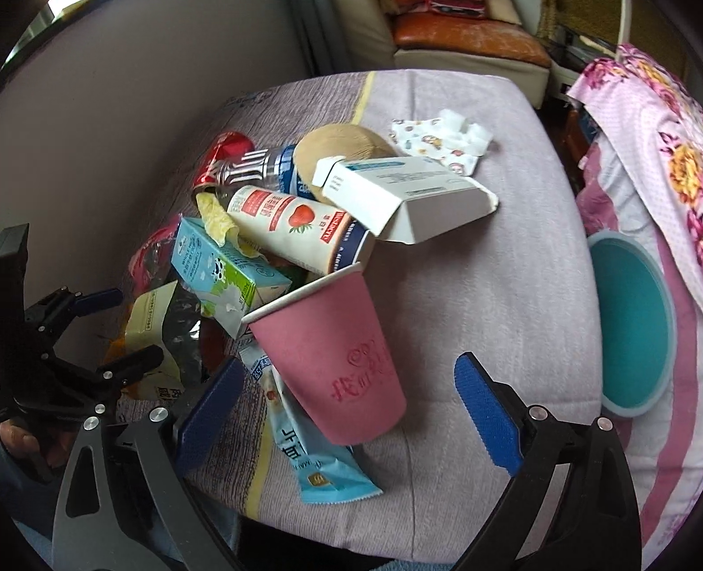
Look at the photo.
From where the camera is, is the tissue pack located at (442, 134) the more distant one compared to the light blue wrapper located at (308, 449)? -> Yes.
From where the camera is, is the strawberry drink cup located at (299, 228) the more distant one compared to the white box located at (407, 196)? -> Yes.
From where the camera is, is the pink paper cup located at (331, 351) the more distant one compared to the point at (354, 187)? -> No.
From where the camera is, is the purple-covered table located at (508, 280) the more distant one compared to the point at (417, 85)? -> No.
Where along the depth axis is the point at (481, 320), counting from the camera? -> 18.0 centimeters.
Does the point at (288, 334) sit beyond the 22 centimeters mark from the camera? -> No.
